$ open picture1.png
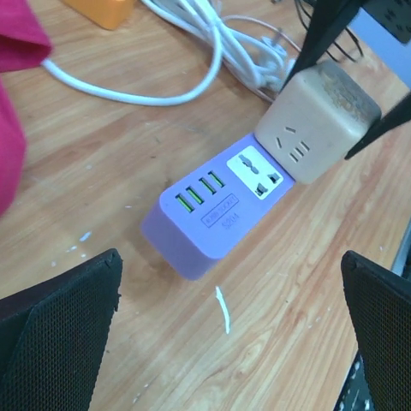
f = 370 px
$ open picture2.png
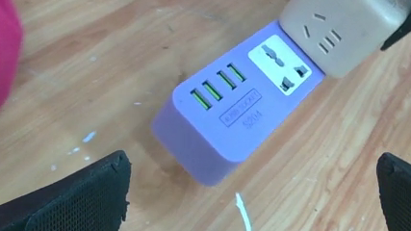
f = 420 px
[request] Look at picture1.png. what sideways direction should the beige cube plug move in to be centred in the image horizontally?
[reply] Left.
